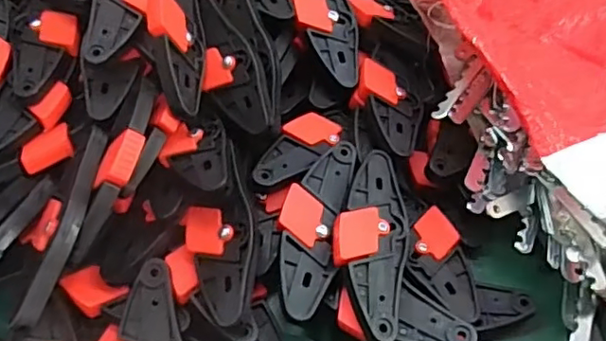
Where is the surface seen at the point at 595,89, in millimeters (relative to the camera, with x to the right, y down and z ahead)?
(187, -52, 381)

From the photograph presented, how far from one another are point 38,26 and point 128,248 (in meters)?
0.177

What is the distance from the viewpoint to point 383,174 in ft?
1.309

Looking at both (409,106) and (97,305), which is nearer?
(97,305)

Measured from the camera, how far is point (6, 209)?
0.357 meters

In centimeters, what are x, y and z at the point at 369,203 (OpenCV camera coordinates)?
(4.3, 2.1, 38.4)

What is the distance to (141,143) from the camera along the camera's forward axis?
14.07 inches

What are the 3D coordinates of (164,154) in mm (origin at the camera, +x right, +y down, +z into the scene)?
(-91, -10, 390)

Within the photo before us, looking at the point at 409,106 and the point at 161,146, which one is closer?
the point at 161,146

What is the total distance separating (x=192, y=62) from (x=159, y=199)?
9.4 cm

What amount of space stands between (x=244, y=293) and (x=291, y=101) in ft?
0.547

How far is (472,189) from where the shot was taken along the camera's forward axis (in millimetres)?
407

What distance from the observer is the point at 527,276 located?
1.363 ft

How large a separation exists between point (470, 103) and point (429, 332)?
0.158m

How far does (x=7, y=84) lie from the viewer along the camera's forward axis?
40.4cm

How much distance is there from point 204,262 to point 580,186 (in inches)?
8.87

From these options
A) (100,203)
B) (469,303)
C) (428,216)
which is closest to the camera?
(100,203)

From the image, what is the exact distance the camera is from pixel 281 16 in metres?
0.436

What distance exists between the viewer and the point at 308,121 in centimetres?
43.6

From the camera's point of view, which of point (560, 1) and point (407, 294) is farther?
point (560, 1)

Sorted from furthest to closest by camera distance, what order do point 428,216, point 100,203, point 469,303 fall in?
point 428,216 → point 469,303 → point 100,203

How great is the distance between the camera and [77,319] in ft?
1.219

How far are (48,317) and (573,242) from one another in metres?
0.329
